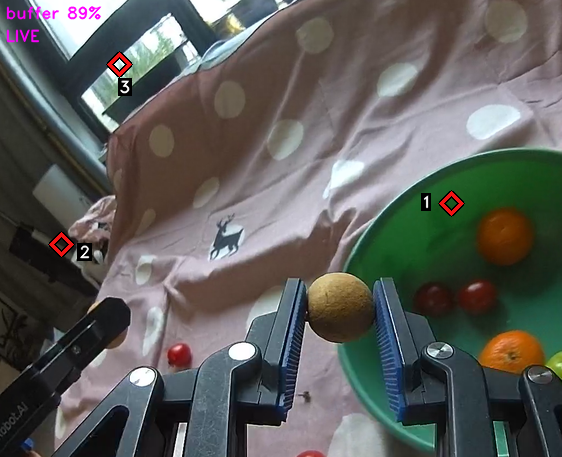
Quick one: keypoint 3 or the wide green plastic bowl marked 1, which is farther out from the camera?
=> Keypoint 3
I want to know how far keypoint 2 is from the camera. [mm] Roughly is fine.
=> 1315 millimeters
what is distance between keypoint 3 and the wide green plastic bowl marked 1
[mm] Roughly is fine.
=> 1455 millimeters
